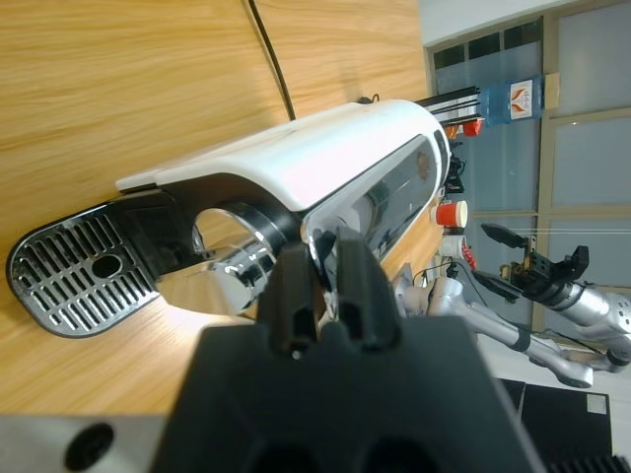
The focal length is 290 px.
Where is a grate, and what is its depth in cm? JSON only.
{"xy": [77, 275], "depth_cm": 20.9}
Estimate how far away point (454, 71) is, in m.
2.160
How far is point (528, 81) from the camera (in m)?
1.874
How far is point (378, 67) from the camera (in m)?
0.622
